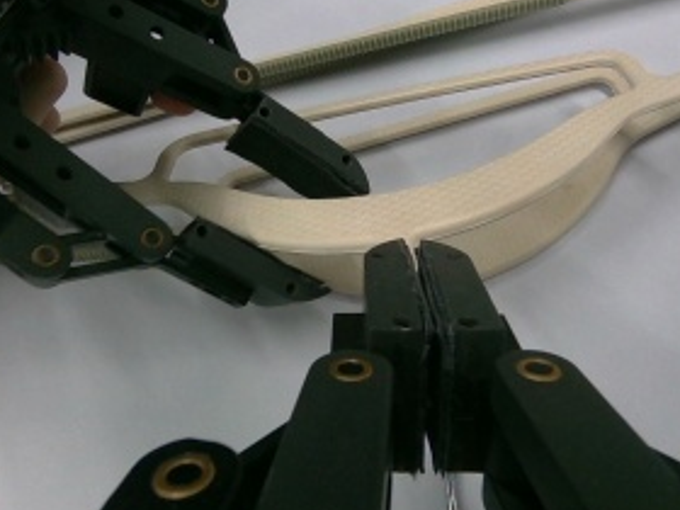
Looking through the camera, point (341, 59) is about 8.8 inches away.
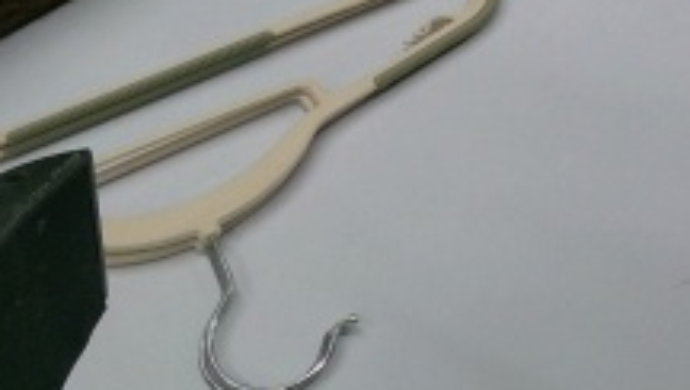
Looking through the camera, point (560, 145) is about 11.6 inches away.
